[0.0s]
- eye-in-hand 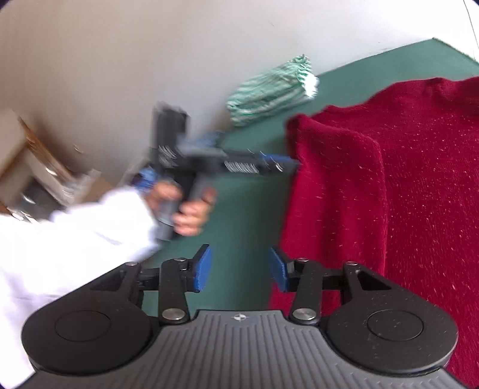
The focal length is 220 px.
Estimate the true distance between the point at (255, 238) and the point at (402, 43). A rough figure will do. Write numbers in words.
Sixty-four centimetres
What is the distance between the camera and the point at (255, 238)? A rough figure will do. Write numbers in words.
Thirty-three centimetres
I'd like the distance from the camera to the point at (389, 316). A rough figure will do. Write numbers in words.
Five centimetres
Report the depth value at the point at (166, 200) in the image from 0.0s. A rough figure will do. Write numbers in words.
Thirty centimetres
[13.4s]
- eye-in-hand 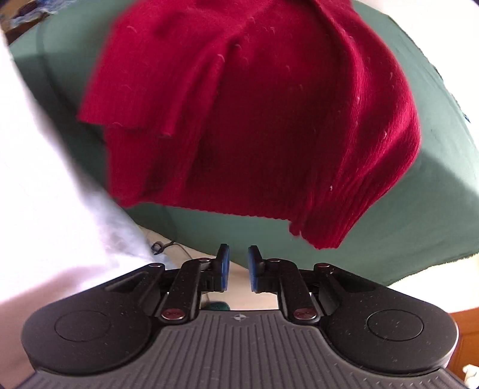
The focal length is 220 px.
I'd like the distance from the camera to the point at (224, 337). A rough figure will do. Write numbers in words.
Five centimetres
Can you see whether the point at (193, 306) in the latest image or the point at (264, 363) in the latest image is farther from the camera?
The point at (193, 306) in the latest image
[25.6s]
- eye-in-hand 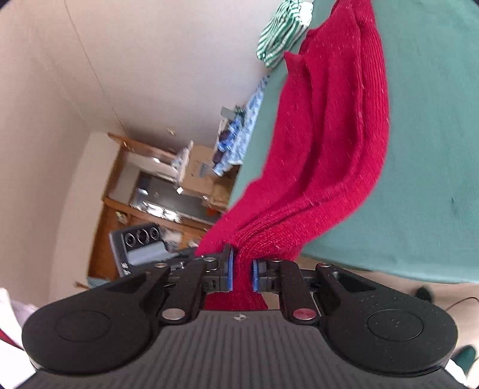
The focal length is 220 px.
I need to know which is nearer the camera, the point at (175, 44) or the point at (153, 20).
The point at (153, 20)
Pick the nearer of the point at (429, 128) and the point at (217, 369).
The point at (217, 369)
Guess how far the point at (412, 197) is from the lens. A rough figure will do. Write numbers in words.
Fifteen centimetres
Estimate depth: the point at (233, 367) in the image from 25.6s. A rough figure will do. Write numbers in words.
Four centimetres
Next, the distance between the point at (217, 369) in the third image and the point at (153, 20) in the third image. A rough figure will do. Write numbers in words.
One hundred nine centimetres
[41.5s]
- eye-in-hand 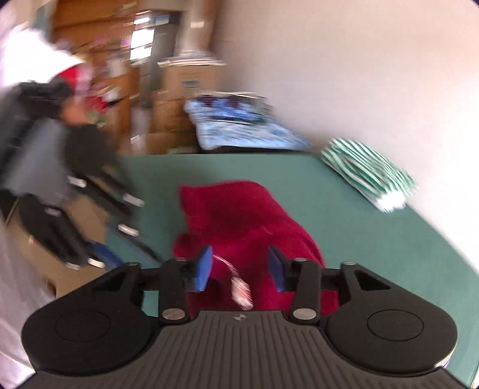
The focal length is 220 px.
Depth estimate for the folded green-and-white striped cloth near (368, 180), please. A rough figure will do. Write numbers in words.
Fifty-four centimetres
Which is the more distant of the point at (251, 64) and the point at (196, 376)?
The point at (251, 64)
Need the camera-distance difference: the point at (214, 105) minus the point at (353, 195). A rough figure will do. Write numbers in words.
Thirty-eight centimetres
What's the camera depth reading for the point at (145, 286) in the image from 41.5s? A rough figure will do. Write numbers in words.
Eight centimetres
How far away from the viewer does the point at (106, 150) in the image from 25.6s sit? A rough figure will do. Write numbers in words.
Two hundred forty-five centimetres
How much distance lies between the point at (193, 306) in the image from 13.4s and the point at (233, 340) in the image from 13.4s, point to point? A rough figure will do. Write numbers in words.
Two centimetres
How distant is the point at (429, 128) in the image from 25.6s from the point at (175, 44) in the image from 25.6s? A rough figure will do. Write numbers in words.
One hundred eight centimetres
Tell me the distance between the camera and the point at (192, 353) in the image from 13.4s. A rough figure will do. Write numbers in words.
Four centimetres
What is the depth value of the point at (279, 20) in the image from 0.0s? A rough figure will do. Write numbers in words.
Forty-eight centimetres
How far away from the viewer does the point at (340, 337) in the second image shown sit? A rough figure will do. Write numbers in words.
Four centimetres
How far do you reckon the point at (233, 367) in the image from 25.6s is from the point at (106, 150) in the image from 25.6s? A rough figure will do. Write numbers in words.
Three hundred six centimetres
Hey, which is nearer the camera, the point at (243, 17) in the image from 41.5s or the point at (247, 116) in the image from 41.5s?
The point at (247, 116) in the image from 41.5s
